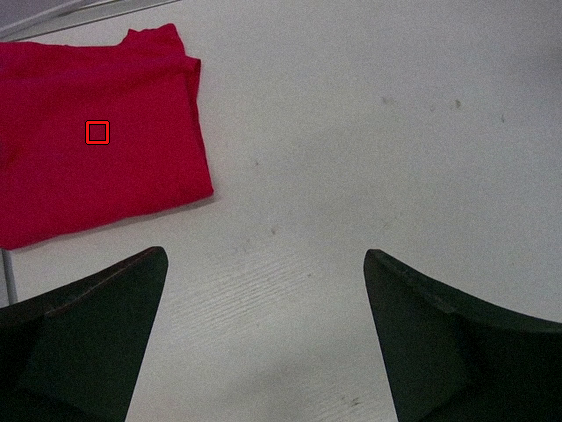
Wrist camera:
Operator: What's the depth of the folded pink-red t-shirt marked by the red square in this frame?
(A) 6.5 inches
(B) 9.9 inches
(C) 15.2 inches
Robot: C
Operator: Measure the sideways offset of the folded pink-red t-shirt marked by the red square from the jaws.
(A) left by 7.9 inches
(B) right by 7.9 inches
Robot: A
